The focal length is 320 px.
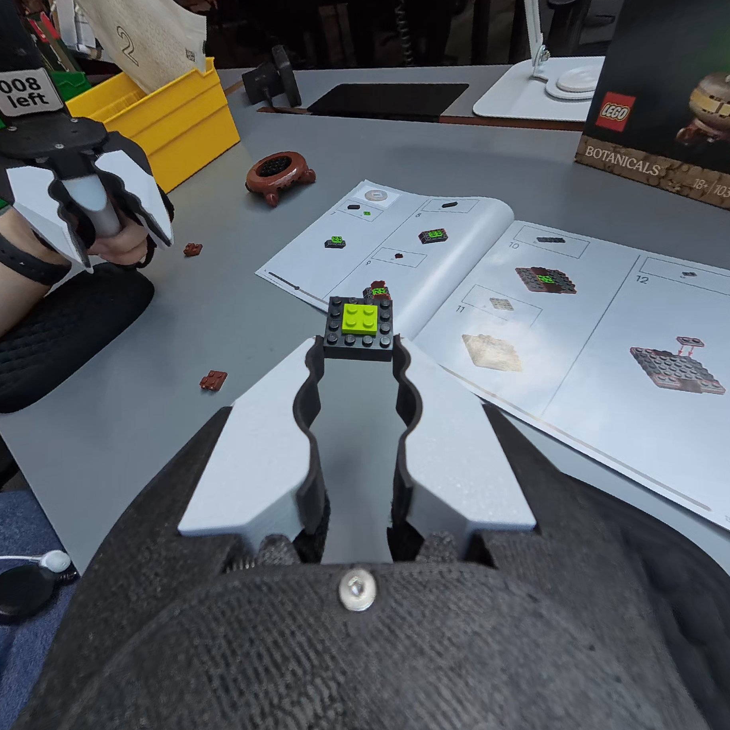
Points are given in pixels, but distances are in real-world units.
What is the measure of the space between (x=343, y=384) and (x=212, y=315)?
0.165 metres

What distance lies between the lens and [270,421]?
88 mm

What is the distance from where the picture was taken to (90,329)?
0.315 m

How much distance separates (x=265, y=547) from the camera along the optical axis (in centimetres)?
5.8

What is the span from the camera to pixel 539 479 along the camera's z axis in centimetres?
7.2

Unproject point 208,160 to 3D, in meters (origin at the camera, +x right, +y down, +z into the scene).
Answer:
(-0.249, -0.325, 0.510)

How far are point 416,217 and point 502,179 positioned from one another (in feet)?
0.329

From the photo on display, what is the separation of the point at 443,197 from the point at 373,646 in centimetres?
37.5

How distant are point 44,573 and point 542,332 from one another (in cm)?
36.3

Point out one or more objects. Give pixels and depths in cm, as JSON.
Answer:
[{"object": "lime plate", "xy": [359, 327], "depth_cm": 14.8}, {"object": "open instruction booklet", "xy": [518, 315], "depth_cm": 24.0}, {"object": "brown round lego stand", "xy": [281, 176], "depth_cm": 38.3}]

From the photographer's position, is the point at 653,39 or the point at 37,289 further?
the point at 37,289

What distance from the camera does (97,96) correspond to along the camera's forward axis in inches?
20.38

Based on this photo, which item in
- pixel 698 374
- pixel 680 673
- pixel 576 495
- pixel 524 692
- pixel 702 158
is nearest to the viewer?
pixel 524 692

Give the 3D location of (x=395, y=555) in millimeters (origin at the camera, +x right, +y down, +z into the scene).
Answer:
(17, 104, 174)

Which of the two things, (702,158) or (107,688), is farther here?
(702,158)

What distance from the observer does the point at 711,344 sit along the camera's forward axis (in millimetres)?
199

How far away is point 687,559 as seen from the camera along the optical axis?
136 mm

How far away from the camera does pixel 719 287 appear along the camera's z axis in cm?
21.9
